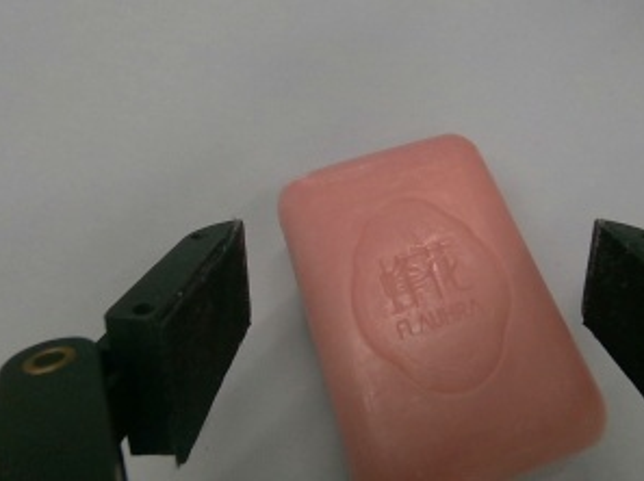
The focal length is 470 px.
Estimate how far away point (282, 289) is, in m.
0.129
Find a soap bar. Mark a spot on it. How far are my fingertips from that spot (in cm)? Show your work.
Where the fingertips would meet: pixel (406, 252), depth ≈ 11.4 cm
Soap bar: pixel (443, 308), depth ≈ 9.8 cm
Forward = object depth - fingertip depth = 9.8 - 11.4 = -1.6 cm
Right of the fingertips ≈ 0.6 cm
Down from the fingertips ≈ 1.1 cm
Straight-line distance = sqrt(forward^2 + right^2 + down^2) = sqrt((-1.6)^2 + 0.6^2 + 1.1^2) = 2.0 cm
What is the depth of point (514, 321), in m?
0.097
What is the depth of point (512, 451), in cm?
8.9
